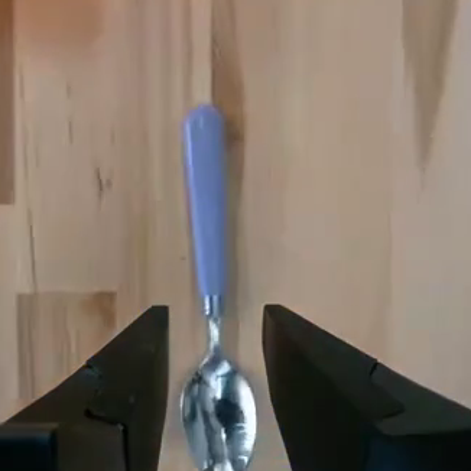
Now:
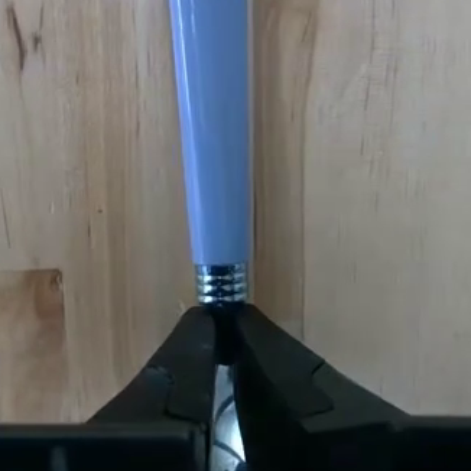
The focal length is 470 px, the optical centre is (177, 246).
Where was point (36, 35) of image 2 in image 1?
[109, 180]
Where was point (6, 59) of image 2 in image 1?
[93, 190]
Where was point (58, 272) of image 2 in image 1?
[115, 293]
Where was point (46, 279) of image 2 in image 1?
[108, 297]
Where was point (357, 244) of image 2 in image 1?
[265, 279]
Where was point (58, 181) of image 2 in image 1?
[116, 247]
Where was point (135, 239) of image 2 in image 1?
[152, 276]
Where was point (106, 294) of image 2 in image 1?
[138, 303]
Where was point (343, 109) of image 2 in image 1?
[255, 212]
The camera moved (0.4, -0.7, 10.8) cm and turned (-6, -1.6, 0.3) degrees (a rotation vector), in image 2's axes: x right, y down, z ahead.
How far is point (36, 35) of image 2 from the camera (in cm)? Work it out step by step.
In image 1: (109, 180)
Lens distortion: small
Corrected for the turn = (109, 180) rotated by (6, 1.6, -0.3) degrees = (121, 130)
Shift in y = 130 - 35 = 95 px
Pixels from centre = 130 - 246 = -116 px
Depth = (focal length · move down - pixels from centre · move ahead) / shift = (470 · (-0.7) - (-116) · 10.8) / 95 = (-329 - (-1252.8)) / 95 = 923.8 / 95 = 9.7 cm
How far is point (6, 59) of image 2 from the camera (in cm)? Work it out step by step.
In image 1: (93, 190)
Lens distortion: small
Corrected for the turn = (93, 190) rotated by (6, 1.6, -0.3) degrees = (105, 140)
Shift in x = 105 - 6 = 99 px
Pixels from centre = 105 - 177 = -72 px
Depth = (focal length · move right - pixels from centre · move ahead) / shift = (470 · 0.4 - (-72) · 10.8) / 99 = (188 - (-777.6)) / 99 = 965.6 / 99 = 9.8 cm
